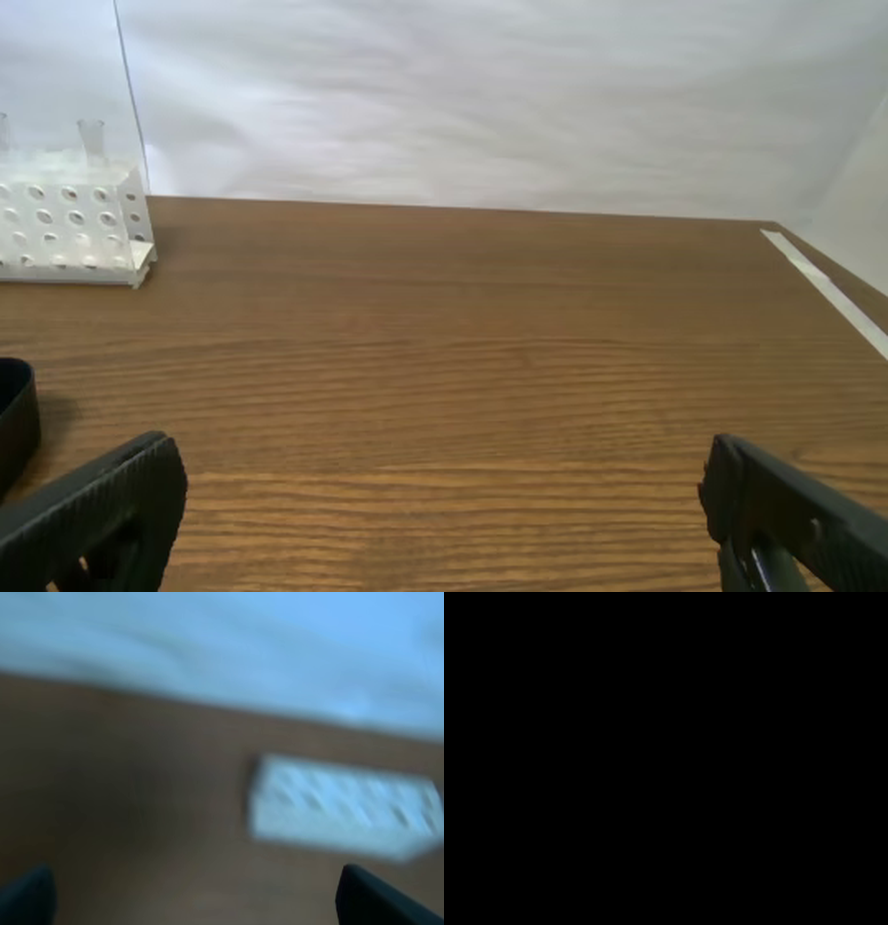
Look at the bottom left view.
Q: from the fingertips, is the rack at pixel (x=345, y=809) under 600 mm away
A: yes
